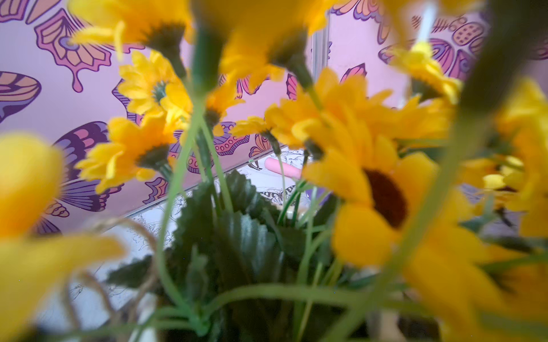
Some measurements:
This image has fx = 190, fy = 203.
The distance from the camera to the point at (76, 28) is 0.291 metres.
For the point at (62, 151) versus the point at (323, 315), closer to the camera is the point at (323, 315).
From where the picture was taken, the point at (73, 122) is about 0.327 metres away.
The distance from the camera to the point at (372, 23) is 0.445 metres.
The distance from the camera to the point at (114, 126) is 0.080 metres.
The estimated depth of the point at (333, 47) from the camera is 0.543 metres.
